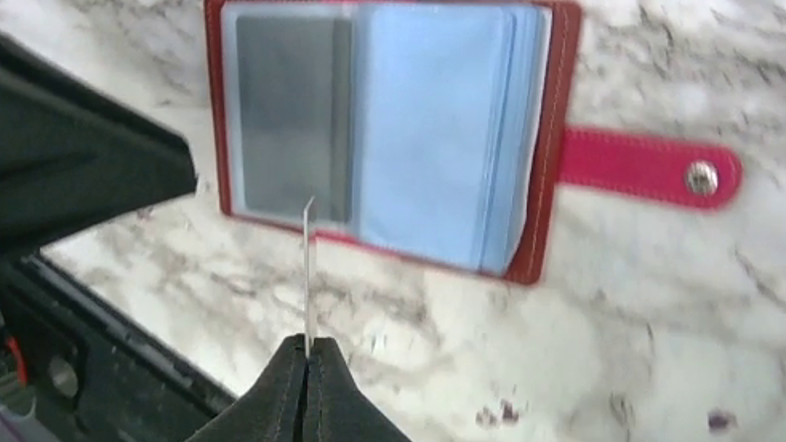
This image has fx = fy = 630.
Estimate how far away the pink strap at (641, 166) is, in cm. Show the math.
Actual size ≈ 5.6 cm
Edges: (563, 153), (739, 183)
Size in pixels = sqrt((739 - 563)^2 + (183 - 153)^2) = 179 px
Depth = focal length * actual size / size in pixels = 630 * 5.6 / 179 = 19.7 cm
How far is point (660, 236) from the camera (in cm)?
21.6
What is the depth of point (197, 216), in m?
0.333
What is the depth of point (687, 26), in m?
0.192
